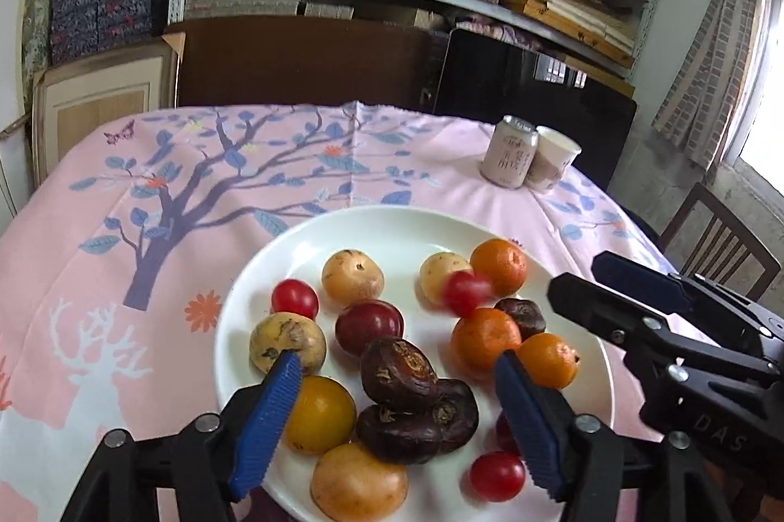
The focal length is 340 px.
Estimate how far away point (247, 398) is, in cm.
8.6
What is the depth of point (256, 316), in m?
0.191
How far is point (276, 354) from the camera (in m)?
0.162
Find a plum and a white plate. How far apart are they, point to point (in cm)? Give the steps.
Plum: pixel (370, 327), depth ≈ 18.0 cm
White plate: pixel (269, 282), depth ≈ 20.7 cm
Gap in the image plane ≈ 7.1 cm
Depth gap = 20.7 - 18.0 = 2.7 cm
Distance = √(gap in the image plane² + depth gap²) = √(7.1² + 2.7²) = 7.6 cm
